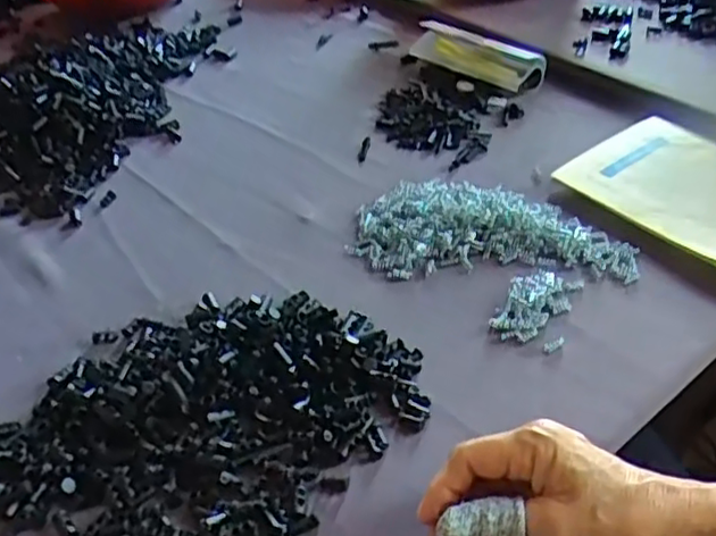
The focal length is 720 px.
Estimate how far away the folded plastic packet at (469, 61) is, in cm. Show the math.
Opposite edges: (417, 39), (543, 79)
Real span ≈ 13.8 cm
Span in the image = √((543 − 417)² + (79 − 39)²) = 132 px
Distance = focal length × real span ÷ span in the image = 720 × 13.8 ÷ 132 = 75.3 cm
